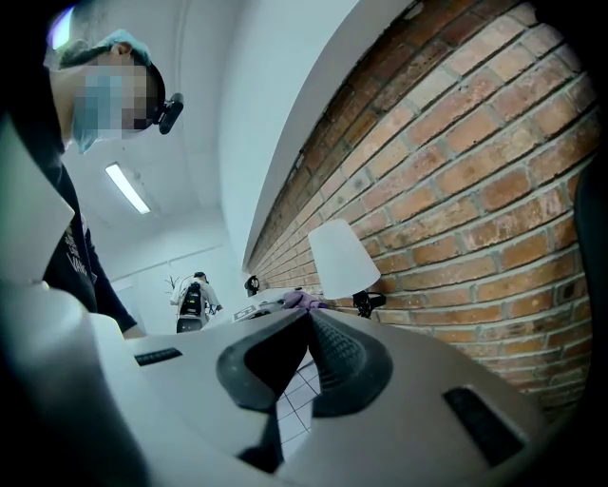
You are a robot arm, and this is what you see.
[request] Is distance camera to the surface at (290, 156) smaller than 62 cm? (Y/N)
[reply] Y.
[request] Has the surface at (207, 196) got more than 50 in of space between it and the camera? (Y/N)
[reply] Y.
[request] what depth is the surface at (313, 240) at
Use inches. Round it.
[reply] Around 15 in.
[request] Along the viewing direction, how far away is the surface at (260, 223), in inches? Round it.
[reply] Around 38 in.
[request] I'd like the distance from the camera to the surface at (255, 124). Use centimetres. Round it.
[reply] Around 49 cm.
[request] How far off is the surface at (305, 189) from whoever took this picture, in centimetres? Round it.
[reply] Around 57 cm.
